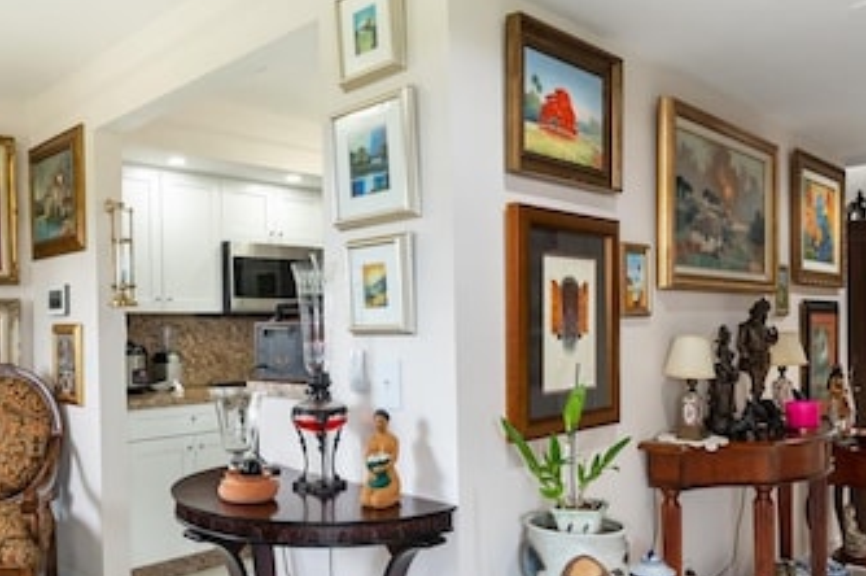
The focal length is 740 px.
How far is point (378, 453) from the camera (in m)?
1.805
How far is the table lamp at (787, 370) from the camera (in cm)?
313.5
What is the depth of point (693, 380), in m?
2.596
